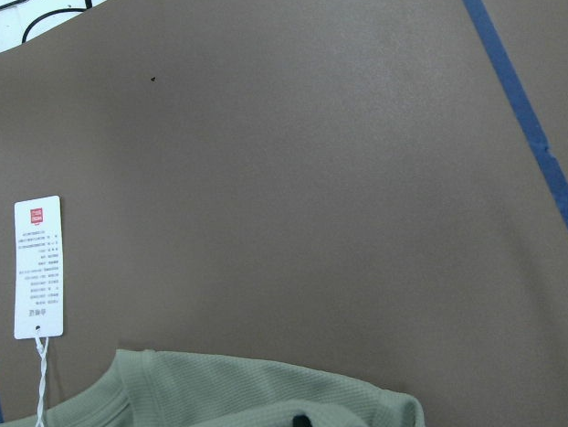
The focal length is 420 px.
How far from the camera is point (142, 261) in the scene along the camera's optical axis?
0.952 feet

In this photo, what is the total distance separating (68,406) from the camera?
0.934ft

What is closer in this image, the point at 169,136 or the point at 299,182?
the point at 299,182

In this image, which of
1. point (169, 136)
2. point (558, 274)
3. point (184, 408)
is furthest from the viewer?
point (169, 136)

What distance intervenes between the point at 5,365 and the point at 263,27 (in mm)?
302

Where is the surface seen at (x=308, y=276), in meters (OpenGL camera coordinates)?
(0.015, -0.039, -0.264)

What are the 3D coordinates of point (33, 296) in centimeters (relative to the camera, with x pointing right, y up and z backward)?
(-18.1, -6.0, -30.4)

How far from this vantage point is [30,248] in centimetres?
31.1

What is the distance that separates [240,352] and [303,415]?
99mm

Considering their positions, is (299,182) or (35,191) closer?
(299,182)

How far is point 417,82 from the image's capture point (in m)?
0.266

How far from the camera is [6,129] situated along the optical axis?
1.079ft

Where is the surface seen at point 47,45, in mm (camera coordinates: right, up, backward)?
(-186, 132, -331)

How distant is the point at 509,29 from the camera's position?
0.844 feet

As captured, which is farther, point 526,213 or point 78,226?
point 78,226

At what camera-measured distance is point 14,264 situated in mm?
312

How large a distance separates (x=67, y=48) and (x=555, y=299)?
1.231 ft

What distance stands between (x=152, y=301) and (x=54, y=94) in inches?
7.05

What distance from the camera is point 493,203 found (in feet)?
0.806

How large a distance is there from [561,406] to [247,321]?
180mm

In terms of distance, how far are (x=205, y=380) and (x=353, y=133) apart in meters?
0.182

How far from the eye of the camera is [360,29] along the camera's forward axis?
0.916 ft

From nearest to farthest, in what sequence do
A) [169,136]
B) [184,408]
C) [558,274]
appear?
[558,274] < [184,408] < [169,136]
